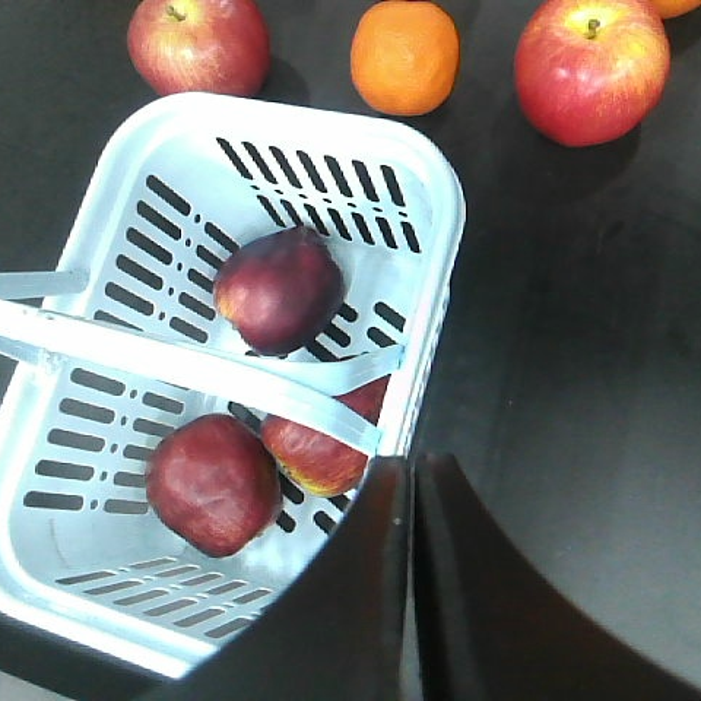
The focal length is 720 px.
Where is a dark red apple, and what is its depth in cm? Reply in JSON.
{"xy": [211, 478], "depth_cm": 42.3}
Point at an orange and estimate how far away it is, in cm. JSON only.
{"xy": [405, 40], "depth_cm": 48.3}
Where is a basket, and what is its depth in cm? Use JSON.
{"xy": [126, 354], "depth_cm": 24.6}
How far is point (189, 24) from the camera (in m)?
0.50
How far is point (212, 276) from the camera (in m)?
0.50
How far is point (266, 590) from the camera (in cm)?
45.5
